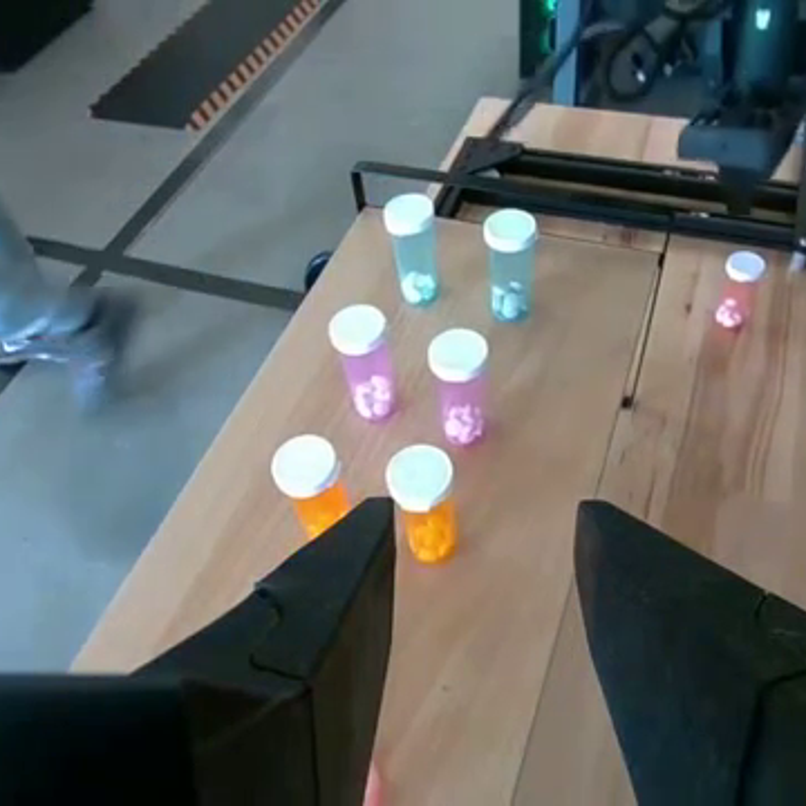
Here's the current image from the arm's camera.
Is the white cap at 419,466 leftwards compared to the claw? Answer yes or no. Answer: Yes
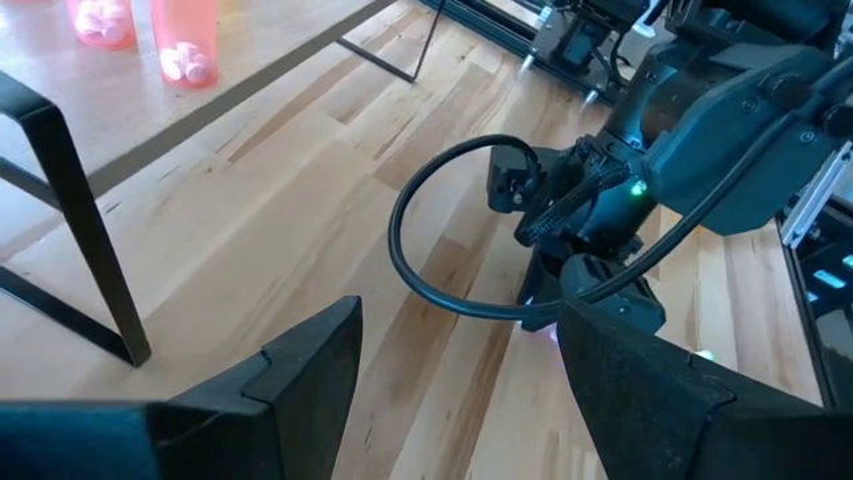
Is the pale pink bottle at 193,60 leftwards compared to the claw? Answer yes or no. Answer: Yes
